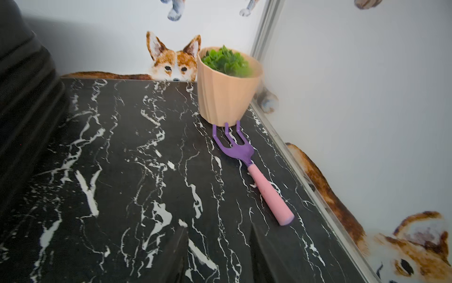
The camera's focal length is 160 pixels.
**What side-to-side motion aligns the claw with the rake at pixel (259, 181)?**
Right: 6.6 cm

**if the hand moves 40 cm straight ahead, does it still fall short of the rake at pixel (259, 181)**
No

